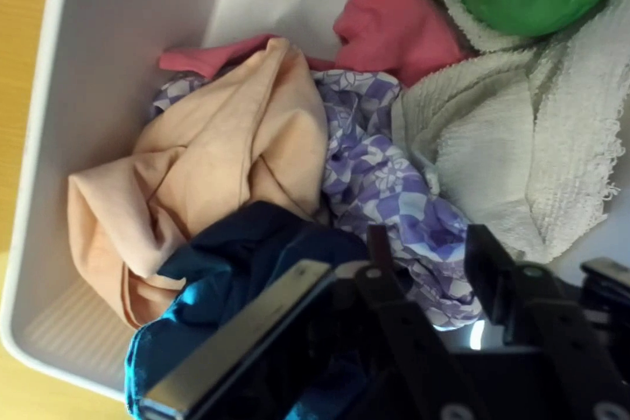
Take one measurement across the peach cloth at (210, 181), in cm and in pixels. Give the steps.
Physical span ≈ 17.0 cm
Opposite edges: (77, 270), (323, 107)
Apparent span = √((323 − 77)² + (270 − 107)²) = 295 px
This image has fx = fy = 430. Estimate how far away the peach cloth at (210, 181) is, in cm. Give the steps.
Distance from the camera = focal length × physical span / apparent span = 430 × 17.0 / 295 = 24.8 cm
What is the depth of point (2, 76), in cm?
34.0
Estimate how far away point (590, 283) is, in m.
0.121
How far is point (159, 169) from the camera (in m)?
0.254
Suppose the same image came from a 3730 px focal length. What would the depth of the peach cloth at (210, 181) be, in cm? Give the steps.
Distance from the camera = focal length × physical span / apparent span = 3730 × 17.0 / 295 = 214.9 cm
